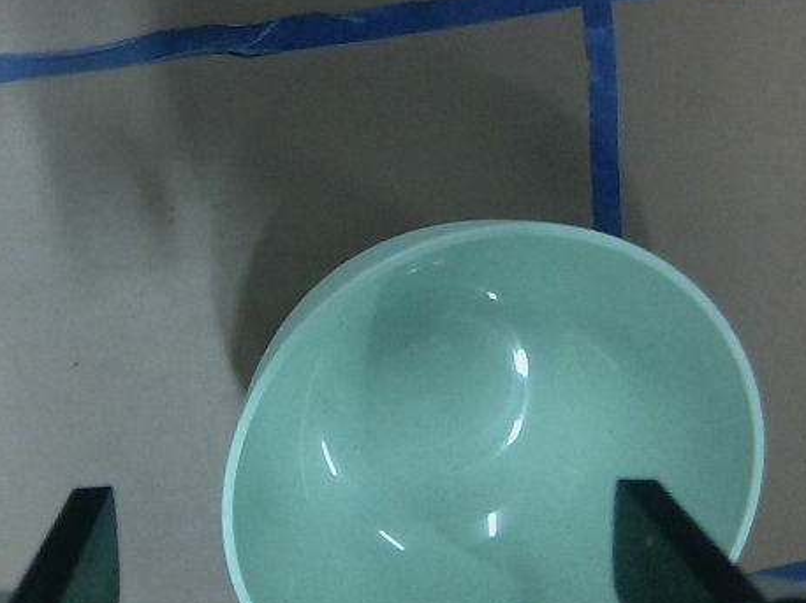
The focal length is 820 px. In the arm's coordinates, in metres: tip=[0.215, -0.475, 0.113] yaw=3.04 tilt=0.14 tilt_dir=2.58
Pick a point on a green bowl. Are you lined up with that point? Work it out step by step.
Green bowl: at (454, 403)
Spot straight below the gripper: (292, 323)
Error right in the image ≈ 0.054 m
Error up in the image ≈ -0.029 m
Image right, in the arm's axes = (cos(yaw), sin(yaw)) = (cos(3.04), sin(3.04)) = (-0.995, 0.101)
Image up, in the arm's axes = (-sin(yaw), cos(yaw)) = (-0.101, -0.995)
Move = error right × image right + error up × image up = 0.054 × (-0.995, 0.101) + (-0.029) × (-0.101, -0.995) = (-0.051, 0.034) m
New position = tip + move = (0.215, -0.475) + (-0.051, 0.034) = (0.164, -0.441) m
Distance to move = √((-0.051)² + 0.034²) = 0.061 m
Lined up (within 0.02 m)? 0.061 ≥ 0.02, so no
